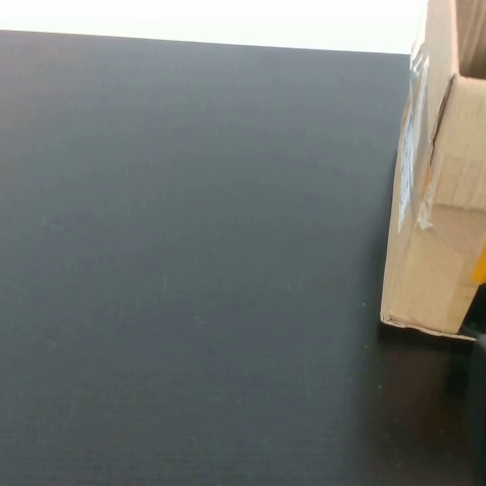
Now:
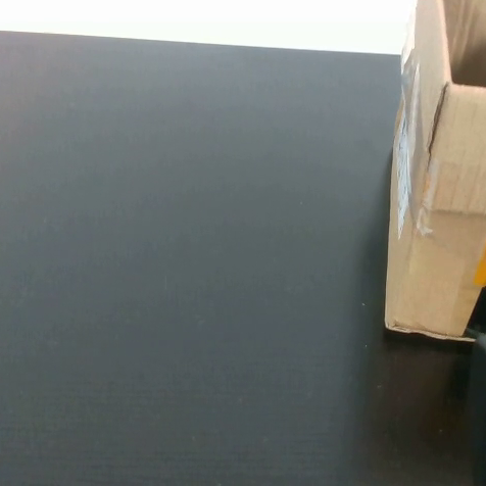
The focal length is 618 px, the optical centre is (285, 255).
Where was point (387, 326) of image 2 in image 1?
[382, 320]
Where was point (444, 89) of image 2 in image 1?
[451, 81]
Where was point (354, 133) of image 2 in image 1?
[360, 128]
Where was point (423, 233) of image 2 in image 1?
[423, 227]
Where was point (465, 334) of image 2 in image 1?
[460, 331]
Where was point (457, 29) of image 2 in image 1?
[469, 27]
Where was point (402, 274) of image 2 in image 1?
[400, 267]
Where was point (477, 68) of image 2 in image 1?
out of view
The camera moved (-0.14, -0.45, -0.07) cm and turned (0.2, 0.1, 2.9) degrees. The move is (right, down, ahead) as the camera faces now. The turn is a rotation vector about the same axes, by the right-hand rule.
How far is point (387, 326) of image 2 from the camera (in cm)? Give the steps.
Same point in image 1: (382, 320)
Lens distortion: small
Without the rotation = (382, 320) rotated by (-0.2, -0.1, -2.9) degrees = (384, 317)
Parallax in y = 317 - 326 = -9 px, too small to triangulate
Estimated depth: about 31.9 cm
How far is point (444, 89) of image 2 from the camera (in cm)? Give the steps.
Same point in image 1: (451, 81)
Lens distortion: small
Without the rotation = (451, 81) rotated by (-0.2, -0.1, -2.9) degrees = (441, 75)
Parallax in y = 75 - 89 = -14 px
Pixels from centre = 75 - 255 = -180 px
Depth = (focal length * move down - pixels from centre * move ahead) / parallax = (618 * (-0.45) - (-180) * (-0.07)) / (-14) = (-278.1 - 12.6) / (-14) = -290.7 / (-14) = 20.8 cm
